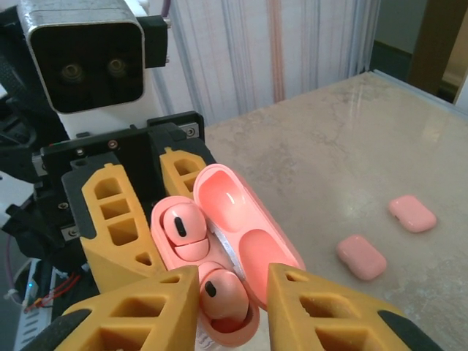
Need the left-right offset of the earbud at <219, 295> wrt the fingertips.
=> 0.5 centimeters to the left
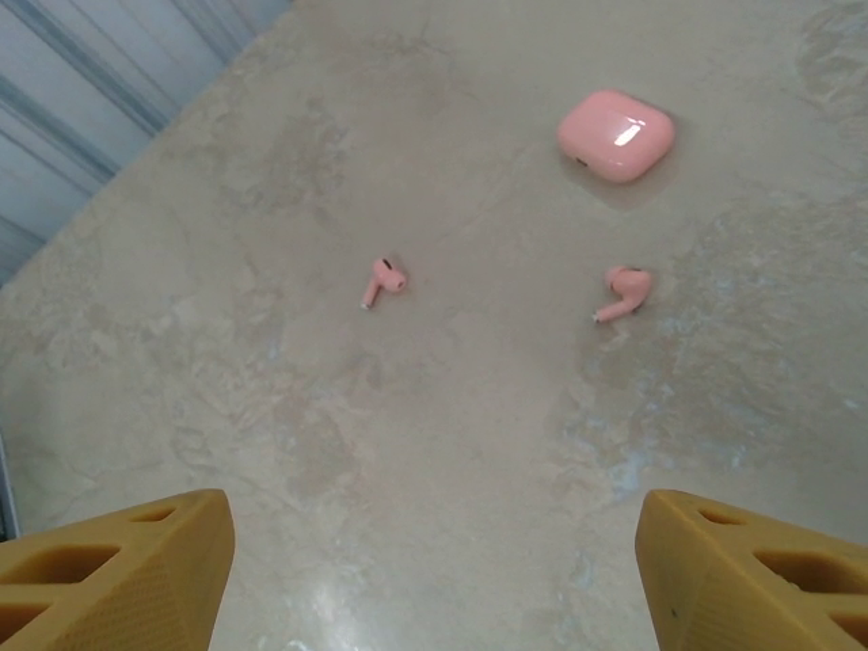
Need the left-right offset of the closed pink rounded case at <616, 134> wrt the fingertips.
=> 9.5 centimeters to the right
